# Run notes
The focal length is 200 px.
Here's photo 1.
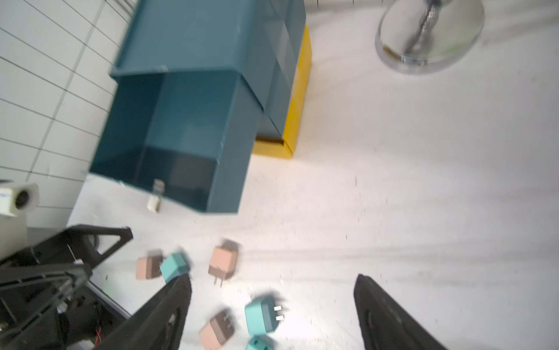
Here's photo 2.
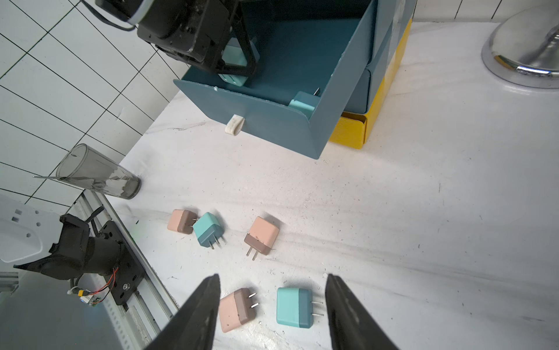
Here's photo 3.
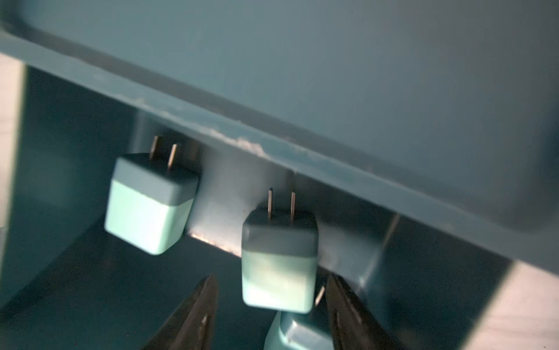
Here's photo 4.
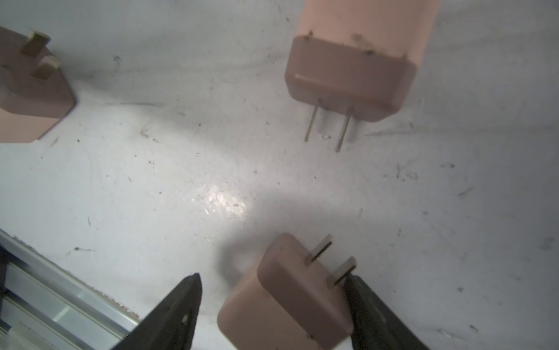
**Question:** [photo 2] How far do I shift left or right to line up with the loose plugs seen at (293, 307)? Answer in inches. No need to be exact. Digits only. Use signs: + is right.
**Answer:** +1

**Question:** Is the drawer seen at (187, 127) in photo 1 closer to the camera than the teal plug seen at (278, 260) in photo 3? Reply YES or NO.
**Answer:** NO.

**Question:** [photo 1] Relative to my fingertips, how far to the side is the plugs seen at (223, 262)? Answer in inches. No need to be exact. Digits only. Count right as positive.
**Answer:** -4

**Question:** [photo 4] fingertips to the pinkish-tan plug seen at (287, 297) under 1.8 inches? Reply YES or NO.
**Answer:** YES.

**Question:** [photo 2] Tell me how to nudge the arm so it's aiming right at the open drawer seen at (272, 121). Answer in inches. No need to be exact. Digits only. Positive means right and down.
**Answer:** +0, -2

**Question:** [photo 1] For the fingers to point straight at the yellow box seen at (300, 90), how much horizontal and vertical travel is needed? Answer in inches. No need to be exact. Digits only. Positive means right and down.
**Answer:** +2, -2

